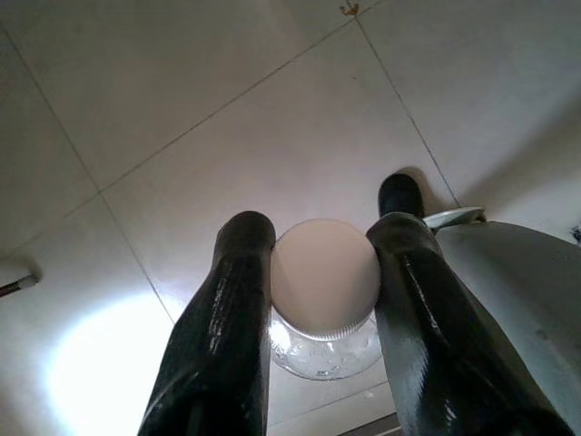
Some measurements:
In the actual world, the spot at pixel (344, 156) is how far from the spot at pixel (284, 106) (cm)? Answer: 13.2 cm
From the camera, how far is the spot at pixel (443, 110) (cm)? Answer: 58.4 cm
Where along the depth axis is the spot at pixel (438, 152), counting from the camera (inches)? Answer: 23.5 in
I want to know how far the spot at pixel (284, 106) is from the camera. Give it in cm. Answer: 62.8 cm
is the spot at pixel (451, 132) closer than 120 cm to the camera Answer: yes
